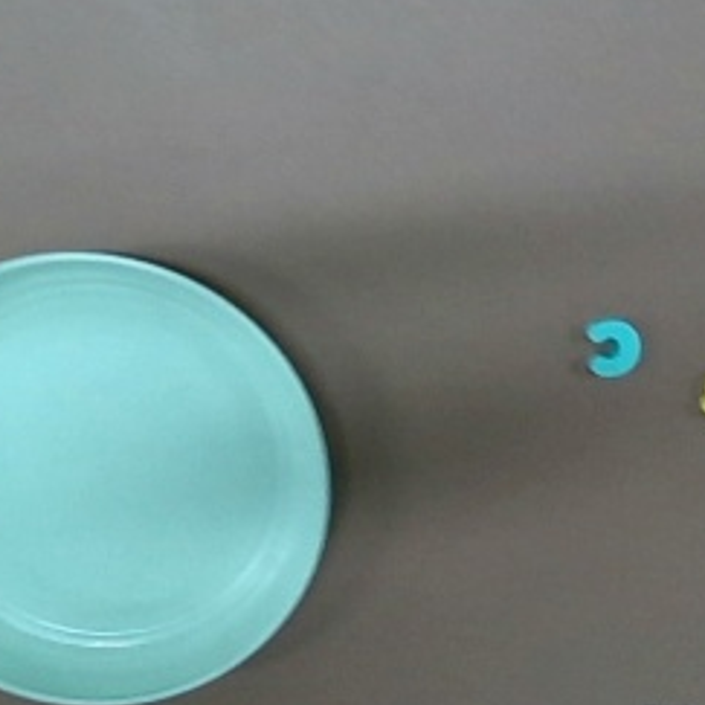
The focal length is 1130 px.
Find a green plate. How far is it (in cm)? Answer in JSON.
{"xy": [88, 454], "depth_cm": 48.1}
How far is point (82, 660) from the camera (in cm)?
48.9
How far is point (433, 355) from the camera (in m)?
0.480
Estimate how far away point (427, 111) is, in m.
0.460
